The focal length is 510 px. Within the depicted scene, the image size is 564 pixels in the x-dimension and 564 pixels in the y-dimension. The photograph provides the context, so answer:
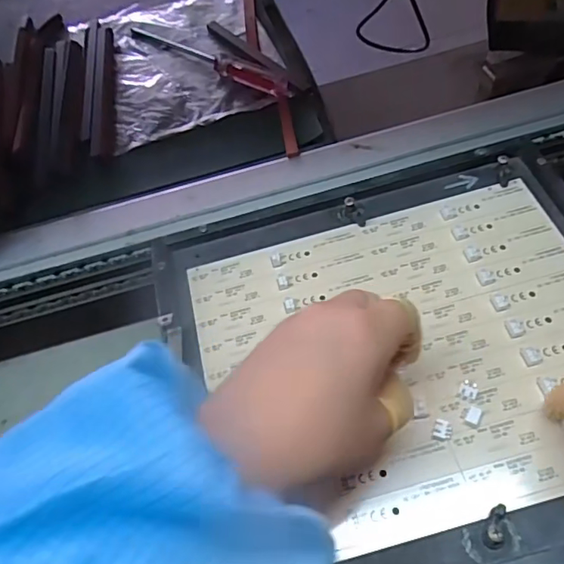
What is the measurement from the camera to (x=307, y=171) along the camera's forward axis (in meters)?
0.411

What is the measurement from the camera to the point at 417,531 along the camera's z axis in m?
0.268

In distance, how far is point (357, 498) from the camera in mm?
282

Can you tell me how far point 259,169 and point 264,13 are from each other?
0.239m

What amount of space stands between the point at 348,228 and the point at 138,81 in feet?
0.906

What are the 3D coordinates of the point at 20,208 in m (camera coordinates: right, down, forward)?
(-0.215, -0.061, 0.421)

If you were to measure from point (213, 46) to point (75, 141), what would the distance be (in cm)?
18.0

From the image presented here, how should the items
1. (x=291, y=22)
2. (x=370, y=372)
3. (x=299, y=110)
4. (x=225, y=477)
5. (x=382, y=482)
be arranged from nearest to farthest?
(x=225, y=477) < (x=370, y=372) < (x=382, y=482) < (x=299, y=110) < (x=291, y=22)

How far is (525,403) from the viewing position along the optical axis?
0.978ft

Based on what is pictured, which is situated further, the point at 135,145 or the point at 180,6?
the point at 180,6

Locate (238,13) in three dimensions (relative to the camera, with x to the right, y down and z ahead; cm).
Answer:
(-4.8, -29.3, 55.9)

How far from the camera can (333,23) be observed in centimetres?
186.1

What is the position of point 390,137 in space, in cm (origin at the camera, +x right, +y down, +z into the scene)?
(8.8, -11.7, 41.5)

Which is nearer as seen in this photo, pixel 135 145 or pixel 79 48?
pixel 135 145

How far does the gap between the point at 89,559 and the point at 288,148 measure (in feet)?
1.101

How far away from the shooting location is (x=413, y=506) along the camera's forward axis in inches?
10.85

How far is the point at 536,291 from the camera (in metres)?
0.335

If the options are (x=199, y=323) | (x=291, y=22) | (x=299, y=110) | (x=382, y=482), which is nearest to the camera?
(x=382, y=482)

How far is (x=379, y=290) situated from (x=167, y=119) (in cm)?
26.3

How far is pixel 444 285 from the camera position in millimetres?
346

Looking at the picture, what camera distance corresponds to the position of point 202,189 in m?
0.419

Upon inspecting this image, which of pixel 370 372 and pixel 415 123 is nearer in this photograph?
pixel 370 372

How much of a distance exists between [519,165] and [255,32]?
30.5 cm
